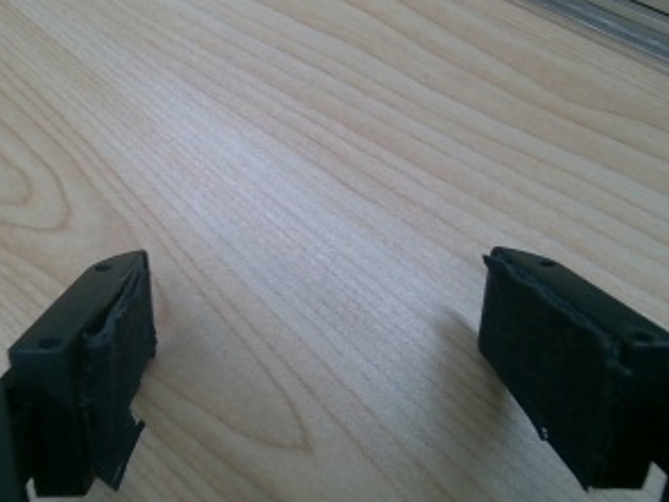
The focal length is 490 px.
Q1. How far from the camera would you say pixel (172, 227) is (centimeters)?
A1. 11.6

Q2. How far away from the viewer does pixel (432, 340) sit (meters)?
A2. 0.109

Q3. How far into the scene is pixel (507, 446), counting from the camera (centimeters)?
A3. 10.0

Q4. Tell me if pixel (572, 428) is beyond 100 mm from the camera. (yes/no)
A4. no

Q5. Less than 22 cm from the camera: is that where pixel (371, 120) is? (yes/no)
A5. yes

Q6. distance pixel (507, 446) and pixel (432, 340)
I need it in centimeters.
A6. 2.4

